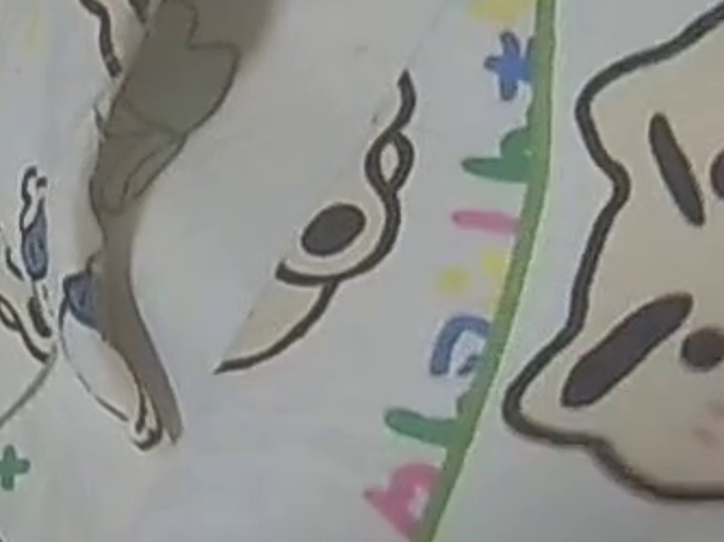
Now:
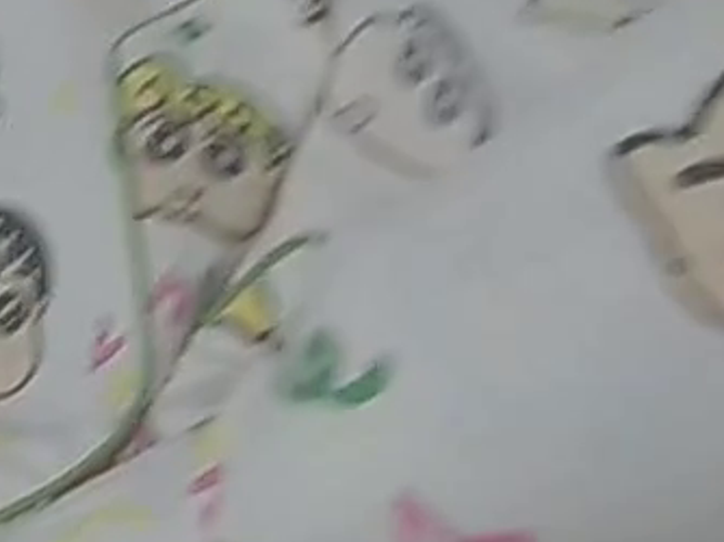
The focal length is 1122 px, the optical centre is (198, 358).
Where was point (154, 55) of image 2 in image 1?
out of view
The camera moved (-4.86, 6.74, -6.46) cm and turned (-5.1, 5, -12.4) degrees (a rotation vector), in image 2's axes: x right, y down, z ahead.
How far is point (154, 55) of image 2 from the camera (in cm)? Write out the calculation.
In image 1: out of view, so can't triangulate
Estimated depth ≈ 24.9 cm
